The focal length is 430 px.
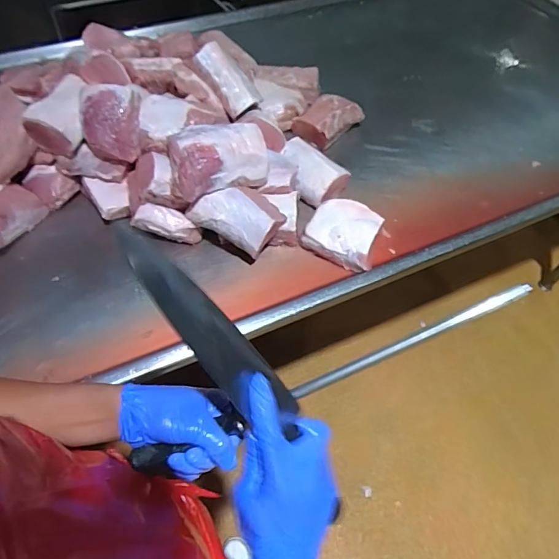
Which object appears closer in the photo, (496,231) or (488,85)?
(496,231)

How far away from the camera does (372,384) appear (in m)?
1.636

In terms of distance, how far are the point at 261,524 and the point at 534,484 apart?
1521mm

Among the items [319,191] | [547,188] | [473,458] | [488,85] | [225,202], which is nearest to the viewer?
[225,202]

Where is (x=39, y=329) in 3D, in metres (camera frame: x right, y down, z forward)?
(-0.451, 0.094, 0.807)

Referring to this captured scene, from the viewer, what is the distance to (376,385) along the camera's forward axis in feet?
5.361

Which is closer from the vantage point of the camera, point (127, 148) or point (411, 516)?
point (127, 148)

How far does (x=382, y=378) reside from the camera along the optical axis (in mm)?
1646

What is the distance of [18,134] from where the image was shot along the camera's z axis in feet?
2.884

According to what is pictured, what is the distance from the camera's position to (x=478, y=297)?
1.882 metres

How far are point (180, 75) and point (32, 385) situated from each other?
79.6cm

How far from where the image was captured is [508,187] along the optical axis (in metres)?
1.044

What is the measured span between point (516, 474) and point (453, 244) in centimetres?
105.8

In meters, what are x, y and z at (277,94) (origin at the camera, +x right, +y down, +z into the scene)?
(-0.006, -0.494, 1.152)

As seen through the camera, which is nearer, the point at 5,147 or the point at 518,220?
the point at 5,147

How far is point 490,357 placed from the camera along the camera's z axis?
168.9 centimetres

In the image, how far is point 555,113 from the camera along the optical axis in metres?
1.369

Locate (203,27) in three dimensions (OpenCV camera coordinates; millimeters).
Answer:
(-255, -849, 1447)

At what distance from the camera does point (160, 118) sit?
867 mm

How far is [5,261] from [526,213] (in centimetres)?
114.7

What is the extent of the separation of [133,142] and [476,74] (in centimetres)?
111.6

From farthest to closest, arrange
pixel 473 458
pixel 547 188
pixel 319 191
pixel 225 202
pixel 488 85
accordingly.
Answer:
pixel 473 458
pixel 488 85
pixel 547 188
pixel 319 191
pixel 225 202

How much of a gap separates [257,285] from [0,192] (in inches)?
22.39
